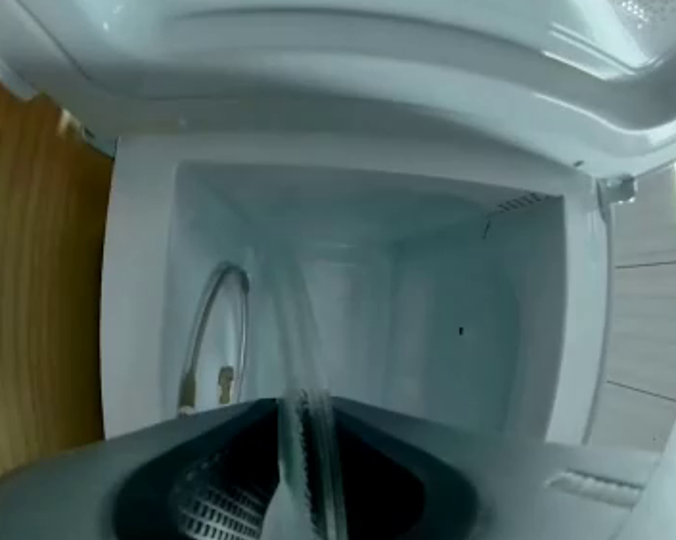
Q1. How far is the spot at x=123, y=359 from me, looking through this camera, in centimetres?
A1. around 8.7 cm

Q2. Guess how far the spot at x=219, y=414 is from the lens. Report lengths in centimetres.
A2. around 8.3 cm

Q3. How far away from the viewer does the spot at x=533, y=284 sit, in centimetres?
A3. around 14.1 cm

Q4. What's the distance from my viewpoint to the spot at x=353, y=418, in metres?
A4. around 0.082 m

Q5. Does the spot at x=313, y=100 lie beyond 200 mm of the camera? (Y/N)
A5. N

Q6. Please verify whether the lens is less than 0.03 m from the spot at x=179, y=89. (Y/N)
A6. N

